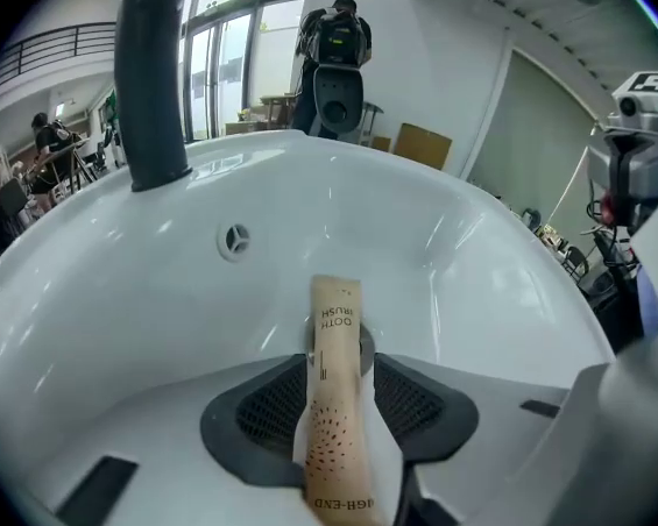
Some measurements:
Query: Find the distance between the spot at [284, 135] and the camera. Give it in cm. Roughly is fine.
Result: Roughly 25 cm from the viewpoint.
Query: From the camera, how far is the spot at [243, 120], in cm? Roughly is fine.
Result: It's about 183 cm away.
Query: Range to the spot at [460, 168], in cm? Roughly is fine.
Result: Close to 167 cm.
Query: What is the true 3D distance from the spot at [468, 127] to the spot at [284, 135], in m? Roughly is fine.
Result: About 2.39 m.
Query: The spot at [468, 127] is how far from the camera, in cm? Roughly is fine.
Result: Maybe 136 cm.
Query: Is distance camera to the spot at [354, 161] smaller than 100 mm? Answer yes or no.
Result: no
